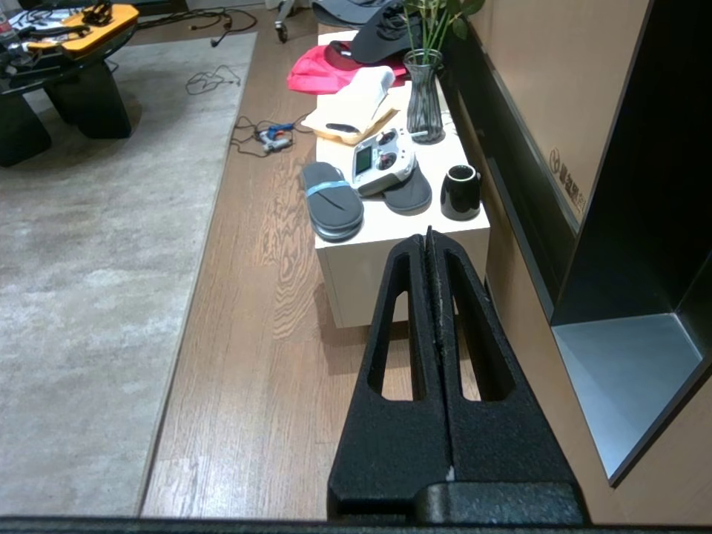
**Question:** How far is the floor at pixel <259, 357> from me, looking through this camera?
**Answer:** approximately 133.9 centimeters

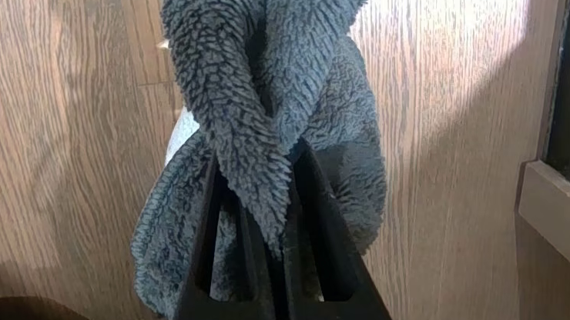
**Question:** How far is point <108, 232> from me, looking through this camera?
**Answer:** approximately 50.0 centimeters

